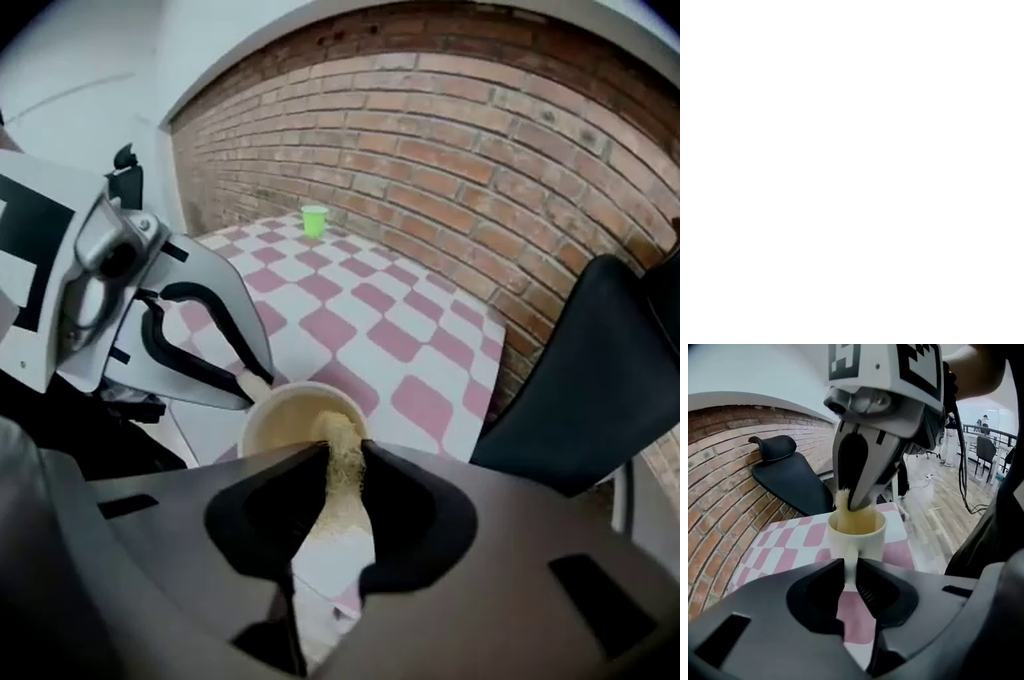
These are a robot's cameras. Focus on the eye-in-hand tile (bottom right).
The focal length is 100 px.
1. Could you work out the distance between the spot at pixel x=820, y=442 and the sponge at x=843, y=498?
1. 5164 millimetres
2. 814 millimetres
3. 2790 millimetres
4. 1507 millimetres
4.
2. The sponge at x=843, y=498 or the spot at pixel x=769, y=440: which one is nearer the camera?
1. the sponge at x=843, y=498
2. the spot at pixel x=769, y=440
1.
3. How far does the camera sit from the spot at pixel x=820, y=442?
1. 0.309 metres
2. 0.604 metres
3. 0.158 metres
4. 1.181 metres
4.
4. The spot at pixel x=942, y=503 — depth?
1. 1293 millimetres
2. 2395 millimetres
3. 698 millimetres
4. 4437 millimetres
1.
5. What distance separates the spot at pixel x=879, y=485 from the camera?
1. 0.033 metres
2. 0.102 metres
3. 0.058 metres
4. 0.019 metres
2.
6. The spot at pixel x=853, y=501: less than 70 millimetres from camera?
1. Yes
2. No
2.
